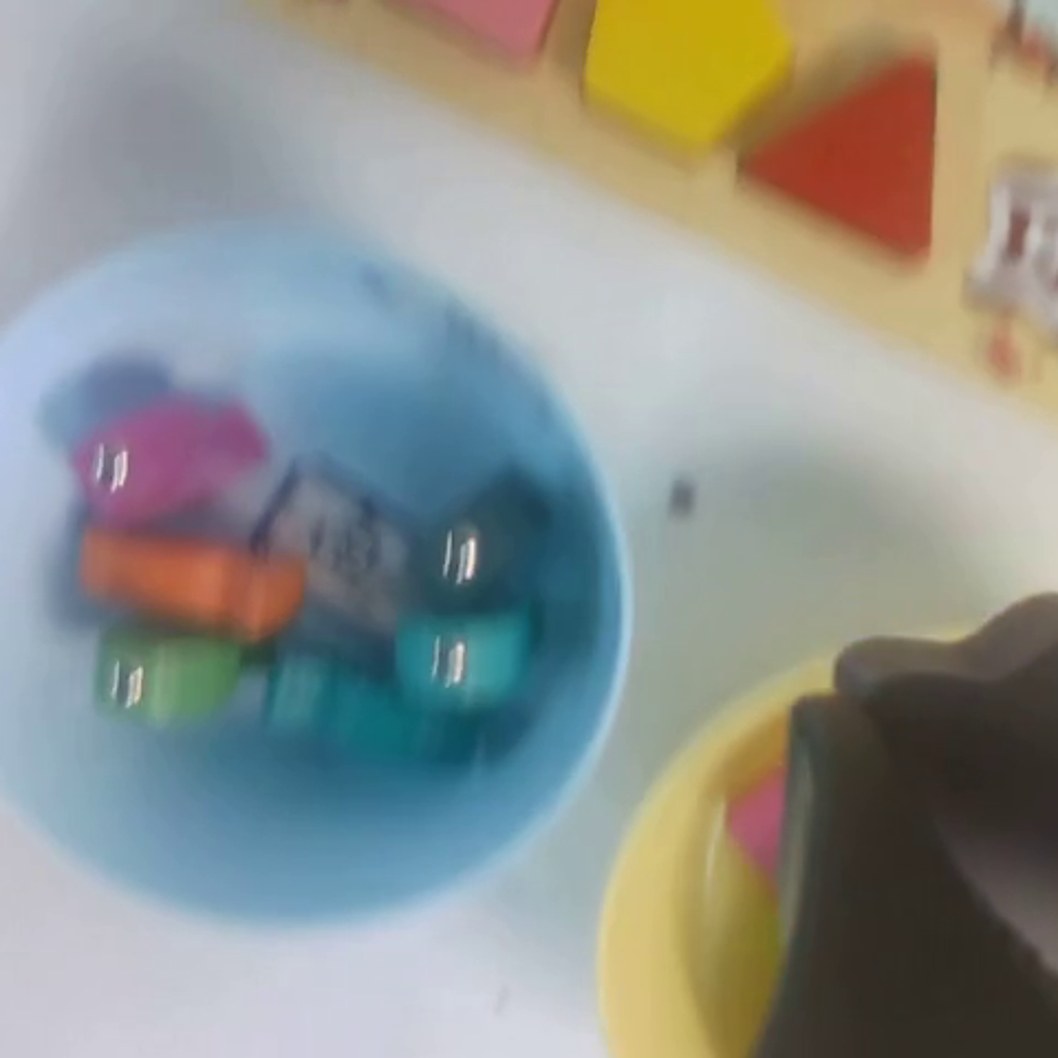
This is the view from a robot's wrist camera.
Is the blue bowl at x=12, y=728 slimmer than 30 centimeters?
Yep.

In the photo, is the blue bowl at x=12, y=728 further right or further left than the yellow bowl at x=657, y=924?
left

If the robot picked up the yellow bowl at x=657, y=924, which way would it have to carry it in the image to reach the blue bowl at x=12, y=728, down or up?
up

